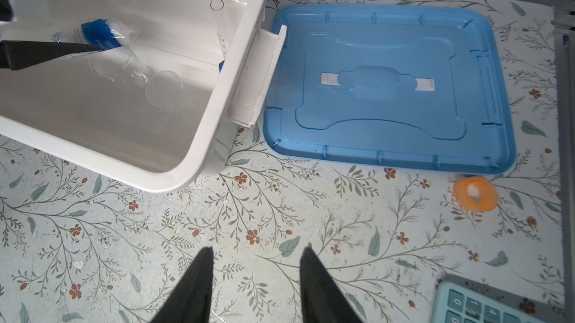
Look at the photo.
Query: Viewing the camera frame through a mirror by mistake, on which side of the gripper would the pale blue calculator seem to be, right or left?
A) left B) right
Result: A
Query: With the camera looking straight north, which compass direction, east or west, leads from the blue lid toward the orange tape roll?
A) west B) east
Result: B
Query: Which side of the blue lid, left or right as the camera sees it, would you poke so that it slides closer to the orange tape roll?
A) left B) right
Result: A
